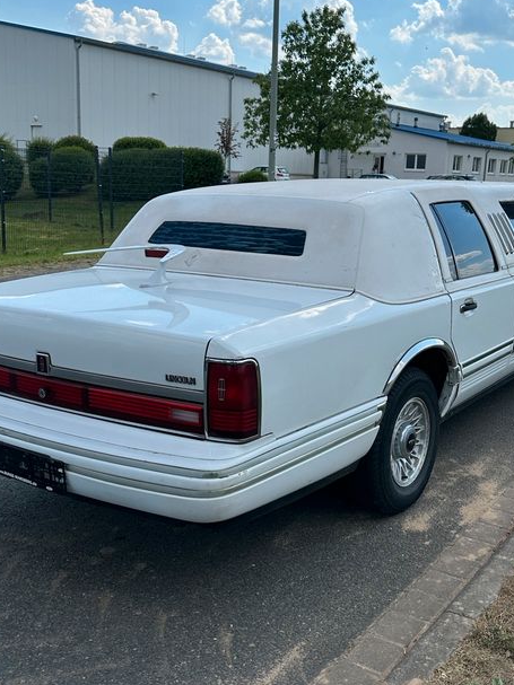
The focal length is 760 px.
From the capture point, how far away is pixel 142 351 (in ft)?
9.48

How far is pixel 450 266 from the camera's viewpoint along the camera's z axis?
4.15 m

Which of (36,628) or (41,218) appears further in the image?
(41,218)

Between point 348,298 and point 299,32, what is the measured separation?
2520cm

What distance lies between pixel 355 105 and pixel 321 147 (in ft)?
6.21

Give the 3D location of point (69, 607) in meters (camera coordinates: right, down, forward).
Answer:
(-0.74, 1.06, 3.11)

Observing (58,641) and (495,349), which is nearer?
(58,641)

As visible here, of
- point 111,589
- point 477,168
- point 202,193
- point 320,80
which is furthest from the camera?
point 477,168

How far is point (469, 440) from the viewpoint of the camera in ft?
16.3

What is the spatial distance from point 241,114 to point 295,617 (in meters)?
43.6

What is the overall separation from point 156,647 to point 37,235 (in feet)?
48.9

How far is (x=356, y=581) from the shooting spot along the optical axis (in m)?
3.28

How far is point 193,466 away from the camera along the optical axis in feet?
8.95

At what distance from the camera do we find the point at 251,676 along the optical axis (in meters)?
2.69

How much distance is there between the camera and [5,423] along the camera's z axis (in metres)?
3.22

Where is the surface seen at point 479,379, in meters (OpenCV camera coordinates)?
(1.32, 0.22, 4.44)

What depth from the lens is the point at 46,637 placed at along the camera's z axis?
9.59 feet

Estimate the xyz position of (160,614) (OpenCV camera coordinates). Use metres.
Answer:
(-0.38, 1.07, 3.06)

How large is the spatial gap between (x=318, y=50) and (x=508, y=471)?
24.2 metres

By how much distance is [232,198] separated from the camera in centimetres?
431

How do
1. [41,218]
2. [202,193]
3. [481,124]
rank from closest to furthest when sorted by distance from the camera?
1. [202,193]
2. [41,218]
3. [481,124]

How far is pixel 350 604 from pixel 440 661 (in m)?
0.54

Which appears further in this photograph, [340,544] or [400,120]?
[400,120]
